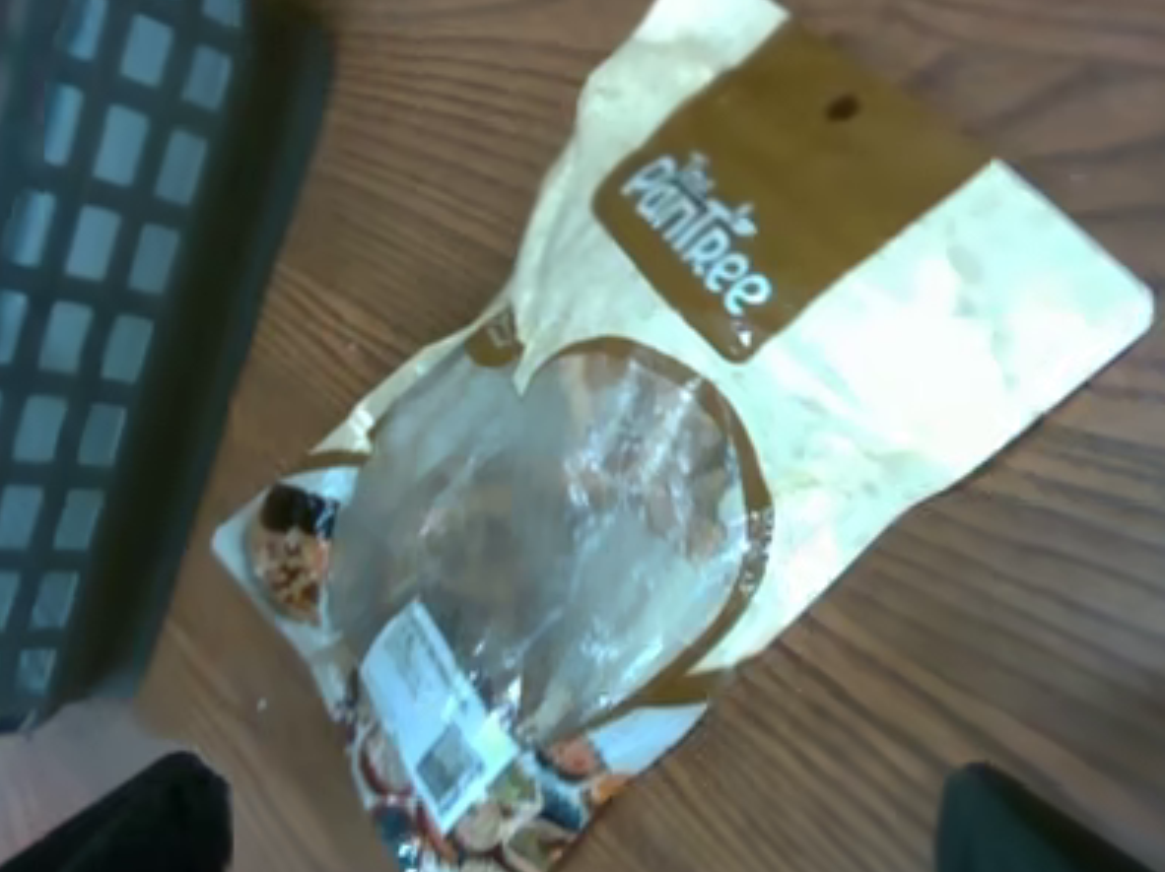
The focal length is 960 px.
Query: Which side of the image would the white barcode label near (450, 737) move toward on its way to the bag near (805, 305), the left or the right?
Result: right
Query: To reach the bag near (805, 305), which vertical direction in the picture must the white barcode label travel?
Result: up
